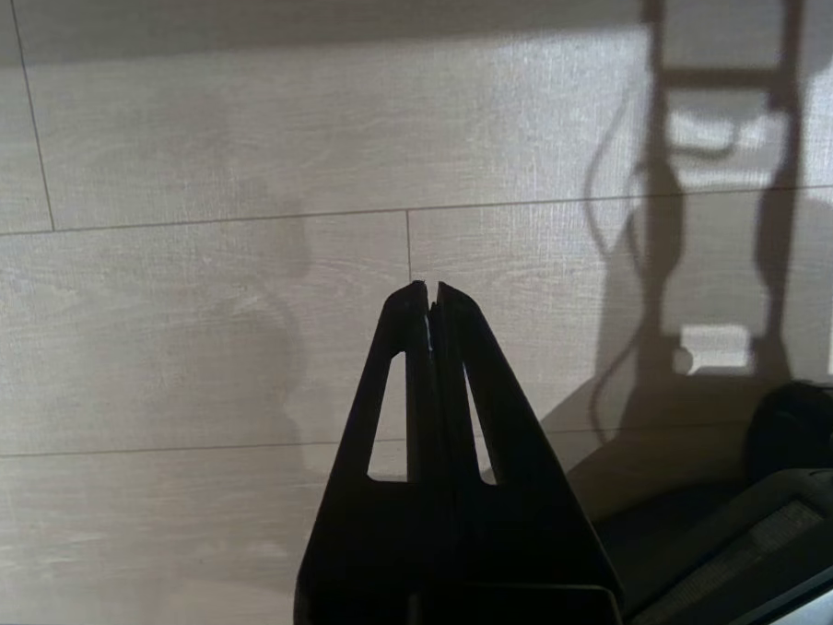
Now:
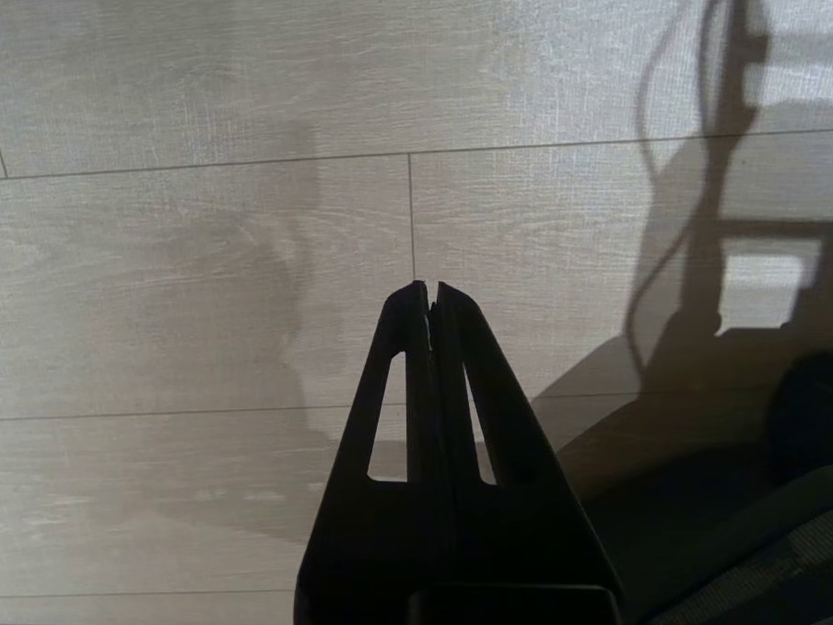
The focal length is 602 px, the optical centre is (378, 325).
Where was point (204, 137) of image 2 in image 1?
[228, 196]
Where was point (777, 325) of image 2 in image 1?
[742, 364]
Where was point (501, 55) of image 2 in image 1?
[485, 128]
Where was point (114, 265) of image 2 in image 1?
[143, 308]
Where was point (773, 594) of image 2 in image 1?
[738, 580]
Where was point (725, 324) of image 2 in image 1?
[696, 362]
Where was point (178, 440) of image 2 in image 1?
[191, 475]
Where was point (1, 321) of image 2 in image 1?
[35, 360]
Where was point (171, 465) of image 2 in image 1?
[183, 501]
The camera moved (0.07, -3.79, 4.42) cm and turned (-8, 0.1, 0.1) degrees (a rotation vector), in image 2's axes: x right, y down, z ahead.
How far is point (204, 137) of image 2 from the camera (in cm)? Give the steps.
Match in image 1: (228, 196)
Lens distortion: small
Corrected for the turn = (228, 196) rotated by (8, -0.1, -0.1) degrees = (220, 105)
Shift in y = 105 − 137 = -32 px
Pixels from centre = 105 − 325 = -220 px
Depth = (focal length × move down − pixels from centre × move ahead) / shift = (602 × (-3.79) − (-220) × 4.42) / (-32) = (-2281.58 − (-972.4)) / (-32) = -1309.18 / (-32) = 40.9 cm
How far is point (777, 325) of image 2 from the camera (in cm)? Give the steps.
Match in image 1: (742, 364)
Lens distortion: small
Corrected for the turn = (742, 364) rotated by (8, -0.1, -0.1) degrees = (741, 279)
Shift in y = 279 − 325 = -46 px
Pixels from centre = 279 − 325 = -46 px
Depth = (focal length × move down − pixels from centre × move ahead) / shift = (602 × (-3.79) − (-46) × 4.42) / (-46) = (-2281.58 − (-203.32)) / (-46) = -2078.26 / (-46) = 45.2 cm
